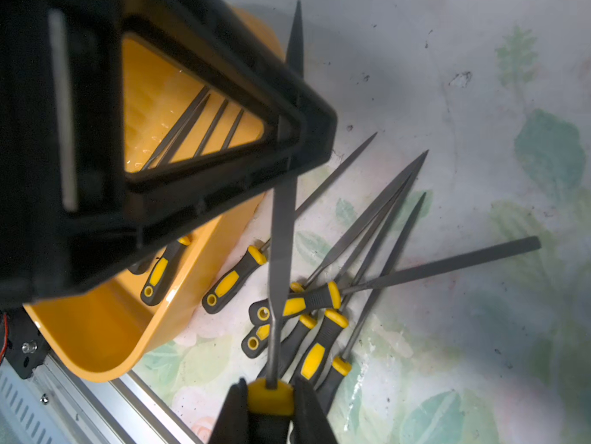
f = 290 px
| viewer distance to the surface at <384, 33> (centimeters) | 22.4 |
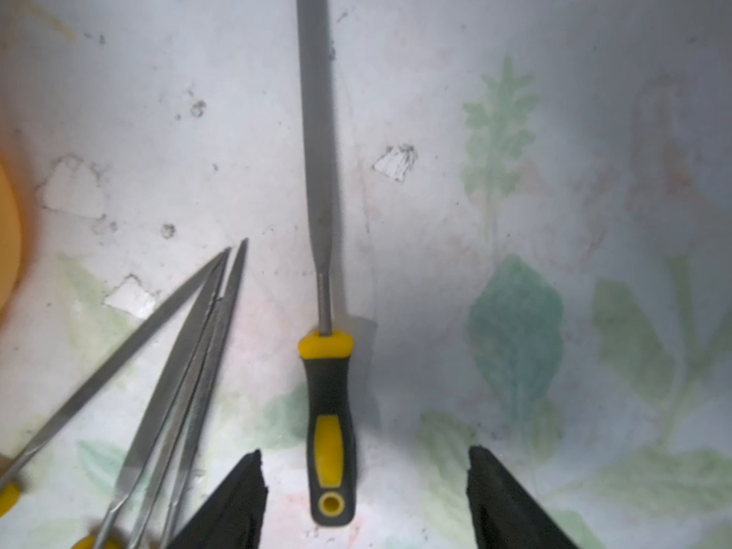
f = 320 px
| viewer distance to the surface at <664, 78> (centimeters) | 9.7 |
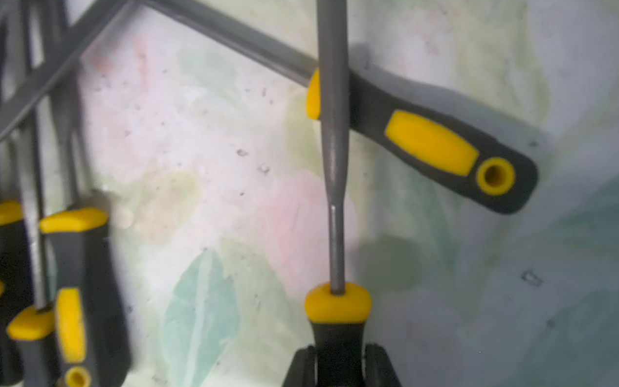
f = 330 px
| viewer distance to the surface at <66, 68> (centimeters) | 9.8 |
